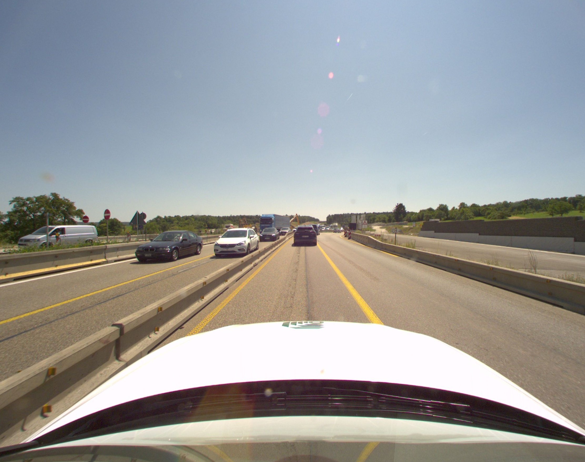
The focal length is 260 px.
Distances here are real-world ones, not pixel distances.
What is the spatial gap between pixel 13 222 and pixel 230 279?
236 ft

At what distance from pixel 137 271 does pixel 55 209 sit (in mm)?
65014

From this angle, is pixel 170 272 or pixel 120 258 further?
pixel 120 258

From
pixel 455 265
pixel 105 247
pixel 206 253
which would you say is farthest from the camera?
pixel 206 253

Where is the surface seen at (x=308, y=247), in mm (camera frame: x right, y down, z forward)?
(1205, 1131, 18379)

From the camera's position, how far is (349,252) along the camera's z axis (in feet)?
47.2

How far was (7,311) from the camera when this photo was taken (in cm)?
510

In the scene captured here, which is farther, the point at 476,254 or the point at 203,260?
the point at 476,254

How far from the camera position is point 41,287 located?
23.5 feet

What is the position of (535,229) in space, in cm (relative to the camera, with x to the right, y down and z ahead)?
(4086, -22, 4167)

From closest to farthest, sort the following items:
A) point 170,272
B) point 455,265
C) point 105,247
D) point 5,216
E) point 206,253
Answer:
point 455,265
point 170,272
point 105,247
point 206,253
point 5,216

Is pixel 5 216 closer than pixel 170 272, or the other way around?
pixel 170 272

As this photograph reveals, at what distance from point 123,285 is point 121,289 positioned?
0.60m

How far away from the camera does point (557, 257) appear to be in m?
26.9

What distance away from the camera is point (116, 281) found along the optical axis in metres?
7.78

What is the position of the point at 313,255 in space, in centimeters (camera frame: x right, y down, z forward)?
(107, 123, 1304)

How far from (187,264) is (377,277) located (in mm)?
7806

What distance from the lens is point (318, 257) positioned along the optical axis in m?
12.1

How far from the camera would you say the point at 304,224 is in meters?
20.3

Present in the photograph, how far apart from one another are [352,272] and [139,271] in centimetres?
756

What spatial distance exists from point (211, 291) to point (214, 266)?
4853 millimetres

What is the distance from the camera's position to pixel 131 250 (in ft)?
44.5

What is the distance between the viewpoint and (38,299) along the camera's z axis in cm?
603
